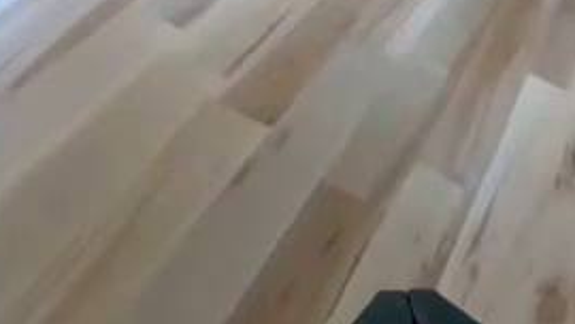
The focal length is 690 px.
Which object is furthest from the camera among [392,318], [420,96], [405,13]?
[405,13]

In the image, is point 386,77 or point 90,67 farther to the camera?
point 386,77

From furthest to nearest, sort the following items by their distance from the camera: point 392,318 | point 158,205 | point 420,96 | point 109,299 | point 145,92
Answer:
point 420,96, point 145,92, point 158,205, point 109,299, point 392,318

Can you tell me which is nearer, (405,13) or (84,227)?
(84,227)

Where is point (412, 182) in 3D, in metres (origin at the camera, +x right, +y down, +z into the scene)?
(0.079, 0.013, 0.426)

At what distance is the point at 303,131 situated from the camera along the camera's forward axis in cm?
44.0

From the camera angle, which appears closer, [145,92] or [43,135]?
[43,135]

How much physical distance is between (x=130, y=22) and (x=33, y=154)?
0.129 metres

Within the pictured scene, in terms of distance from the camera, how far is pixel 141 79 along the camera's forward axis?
44.6 cm

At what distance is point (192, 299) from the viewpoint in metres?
0.349

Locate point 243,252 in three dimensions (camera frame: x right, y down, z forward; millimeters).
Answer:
(-23, 49, 372)

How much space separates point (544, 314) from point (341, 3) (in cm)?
28.4

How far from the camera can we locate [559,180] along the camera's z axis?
45.0cm

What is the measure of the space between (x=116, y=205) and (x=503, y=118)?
0.272 m

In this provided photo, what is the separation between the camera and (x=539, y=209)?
429 mm

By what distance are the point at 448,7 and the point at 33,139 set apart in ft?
1.108

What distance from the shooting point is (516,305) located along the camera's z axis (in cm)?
37.7

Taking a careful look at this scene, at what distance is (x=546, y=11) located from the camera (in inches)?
23.00

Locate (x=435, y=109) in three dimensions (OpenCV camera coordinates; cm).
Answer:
(10.4, -3.6, 47.6)

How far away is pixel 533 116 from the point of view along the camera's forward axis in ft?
1.607

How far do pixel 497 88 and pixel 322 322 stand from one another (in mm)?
246

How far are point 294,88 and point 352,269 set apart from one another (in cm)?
14.3

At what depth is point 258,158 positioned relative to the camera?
41.9 centimetres
